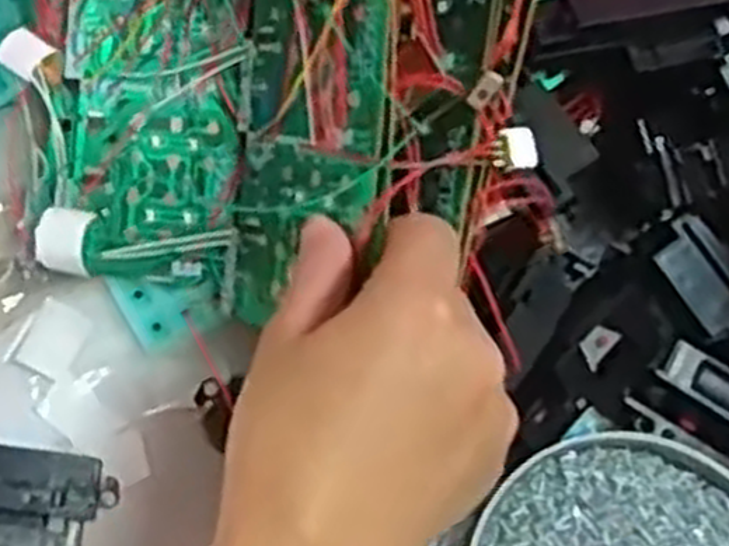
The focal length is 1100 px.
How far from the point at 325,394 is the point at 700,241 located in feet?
0.731

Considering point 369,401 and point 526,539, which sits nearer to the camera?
point 369,401

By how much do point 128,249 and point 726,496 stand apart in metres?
0.256

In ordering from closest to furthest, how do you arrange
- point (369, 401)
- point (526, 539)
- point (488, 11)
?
1. point (369, 401)
2. point (488, 11)
3. point (526, 539)

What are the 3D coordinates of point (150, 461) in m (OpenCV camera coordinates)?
(-0.082, 0.073, 0.416)

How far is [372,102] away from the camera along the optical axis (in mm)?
379

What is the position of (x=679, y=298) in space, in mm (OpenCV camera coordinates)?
(122, 10, 476)

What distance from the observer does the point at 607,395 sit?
46.3cm

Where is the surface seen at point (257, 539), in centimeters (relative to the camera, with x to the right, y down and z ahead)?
(-3.1, 7.6, 31.4)

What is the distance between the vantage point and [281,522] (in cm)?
31.2

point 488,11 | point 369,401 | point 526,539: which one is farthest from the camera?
point 526,539

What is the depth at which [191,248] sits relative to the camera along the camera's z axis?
424mm

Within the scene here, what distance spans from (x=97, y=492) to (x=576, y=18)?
0.870ft

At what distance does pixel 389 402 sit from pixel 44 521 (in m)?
0.148

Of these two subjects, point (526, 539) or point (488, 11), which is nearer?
point (488, 11)

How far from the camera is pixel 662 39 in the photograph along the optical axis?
479 millimetres

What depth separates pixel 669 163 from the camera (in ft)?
1.474

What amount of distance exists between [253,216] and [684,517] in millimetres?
200

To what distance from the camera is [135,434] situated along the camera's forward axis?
420 millimetres

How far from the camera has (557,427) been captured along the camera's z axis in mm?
453

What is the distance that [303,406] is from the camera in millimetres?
322

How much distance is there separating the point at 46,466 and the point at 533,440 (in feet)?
0.615
